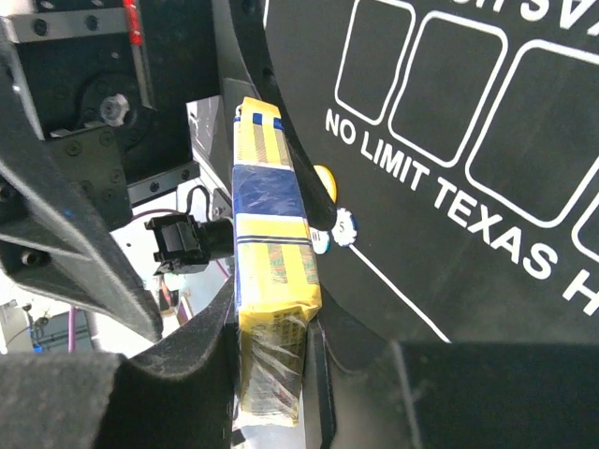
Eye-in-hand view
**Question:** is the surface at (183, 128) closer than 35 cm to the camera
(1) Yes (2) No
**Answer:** 1

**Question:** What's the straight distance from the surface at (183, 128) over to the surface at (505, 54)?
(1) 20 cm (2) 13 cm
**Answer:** 1

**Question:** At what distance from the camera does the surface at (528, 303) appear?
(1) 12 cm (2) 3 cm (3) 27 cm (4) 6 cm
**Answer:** 3

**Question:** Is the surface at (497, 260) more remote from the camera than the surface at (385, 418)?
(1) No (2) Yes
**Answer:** 2

